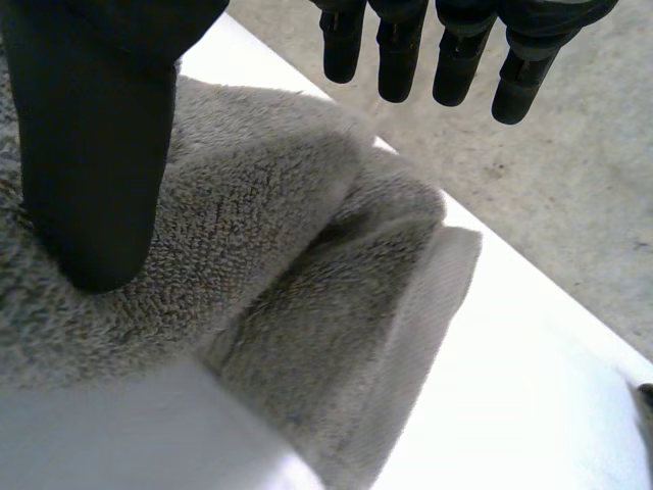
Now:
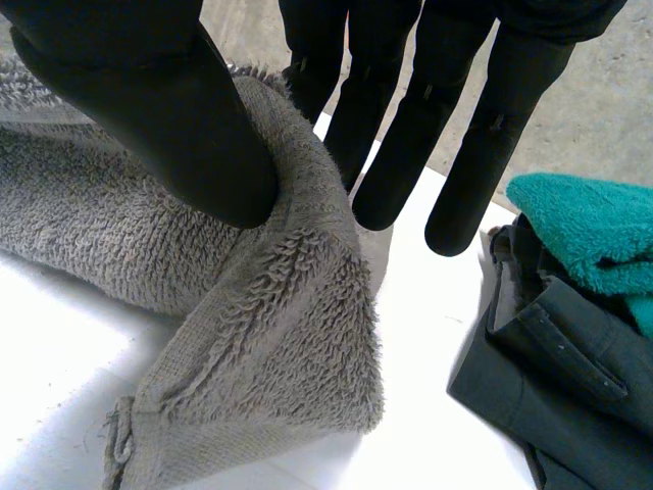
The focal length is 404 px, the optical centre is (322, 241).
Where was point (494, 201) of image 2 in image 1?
[627, 341]
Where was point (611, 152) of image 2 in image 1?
out of view
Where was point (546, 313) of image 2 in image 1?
out of view
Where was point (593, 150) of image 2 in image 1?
out of view
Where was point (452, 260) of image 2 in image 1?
[608, 418]
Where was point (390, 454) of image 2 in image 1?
out of view
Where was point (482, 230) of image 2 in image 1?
[627, 380]
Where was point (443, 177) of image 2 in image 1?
[573, 299]
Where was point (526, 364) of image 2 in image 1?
out of view
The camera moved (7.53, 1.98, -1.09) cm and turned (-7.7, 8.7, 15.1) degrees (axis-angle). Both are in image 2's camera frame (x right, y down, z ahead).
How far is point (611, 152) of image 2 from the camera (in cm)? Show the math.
In image 1: out of view, so can't triangulate
Estimated depth ≈ 55.5 cm
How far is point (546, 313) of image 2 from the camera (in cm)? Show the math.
In image 1: out of view, so can't triangulate
Estimated depth ≈ 20.1 cm
